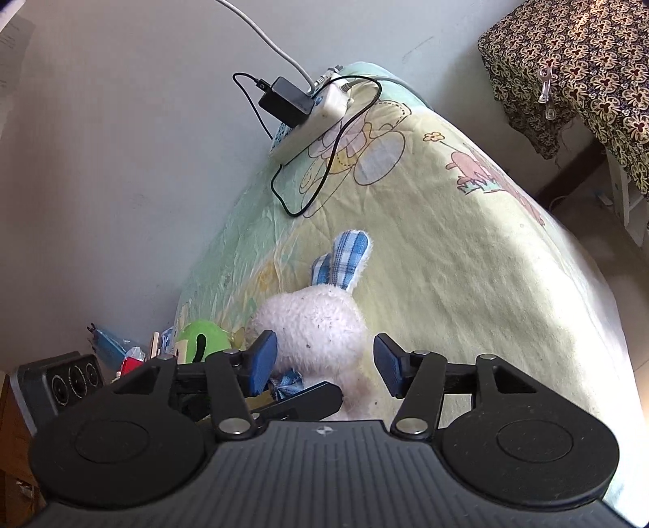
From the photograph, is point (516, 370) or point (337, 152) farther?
point (337, 152)

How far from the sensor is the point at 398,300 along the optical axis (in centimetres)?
18.7

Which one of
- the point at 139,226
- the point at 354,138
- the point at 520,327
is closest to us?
the point at 520,327

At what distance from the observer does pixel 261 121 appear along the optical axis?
53.9 cm

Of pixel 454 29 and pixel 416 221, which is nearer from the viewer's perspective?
pixel 416 221

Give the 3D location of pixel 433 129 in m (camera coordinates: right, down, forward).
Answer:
(0.092, -0.115, 0.231)

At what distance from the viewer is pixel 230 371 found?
0.266 ft

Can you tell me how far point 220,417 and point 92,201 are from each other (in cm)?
79.3

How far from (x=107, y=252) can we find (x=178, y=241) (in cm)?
24.4

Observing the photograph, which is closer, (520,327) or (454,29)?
(520,327)

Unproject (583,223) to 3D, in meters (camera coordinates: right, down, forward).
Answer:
(0.769, -0.122, 0.657)

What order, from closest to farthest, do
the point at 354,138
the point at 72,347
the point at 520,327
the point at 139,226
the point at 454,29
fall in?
1. the point at 520,327
2. the point at 354,138
3. the point at 454,29
4. the point at 139,226
5. the point at 72,347

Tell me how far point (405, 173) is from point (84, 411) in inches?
9.52

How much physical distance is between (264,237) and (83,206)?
571mm

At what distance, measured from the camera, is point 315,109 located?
1.215ft

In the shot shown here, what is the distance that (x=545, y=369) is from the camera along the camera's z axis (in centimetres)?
10.0

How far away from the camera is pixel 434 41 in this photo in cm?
43.7

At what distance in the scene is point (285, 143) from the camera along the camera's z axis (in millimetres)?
433

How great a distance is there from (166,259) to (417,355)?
2.656 ft

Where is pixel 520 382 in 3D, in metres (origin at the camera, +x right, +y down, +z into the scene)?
(0.054, 0.033, 0.068)

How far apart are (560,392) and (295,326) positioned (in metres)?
0.125

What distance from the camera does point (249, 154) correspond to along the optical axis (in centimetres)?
58.7

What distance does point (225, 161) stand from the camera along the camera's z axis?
23.15 inches
